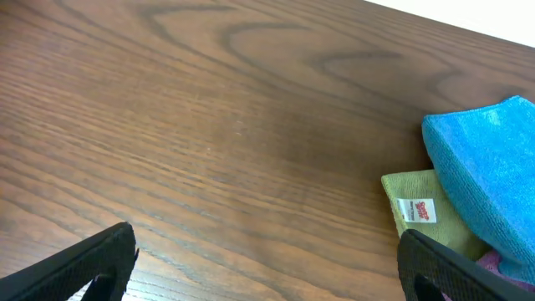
lateral delta fingertips to the white tag
[millimeters] Positive means right.
137

Please find the distance between the light green cloth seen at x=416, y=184 and the gripper's fingertips. [millimeters]
220

Tool tip moves 240 mm along its heading. Still short of the white tag afterwards?
No.

